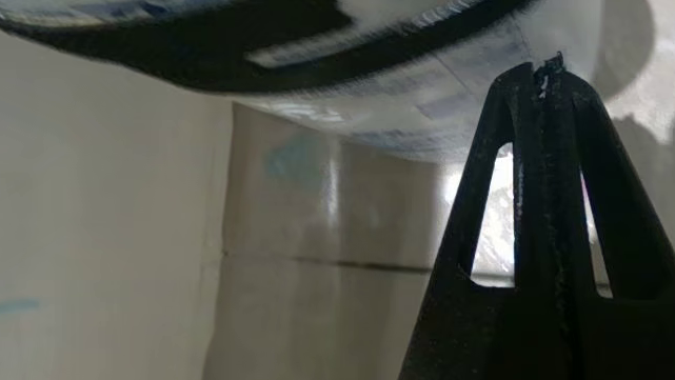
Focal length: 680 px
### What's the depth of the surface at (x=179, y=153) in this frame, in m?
0.284

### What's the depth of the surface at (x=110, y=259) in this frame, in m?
0.258

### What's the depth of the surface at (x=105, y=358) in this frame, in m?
0.259

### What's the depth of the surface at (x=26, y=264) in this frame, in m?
0.230

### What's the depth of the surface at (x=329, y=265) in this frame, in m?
0.281

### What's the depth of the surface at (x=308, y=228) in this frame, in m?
0.286

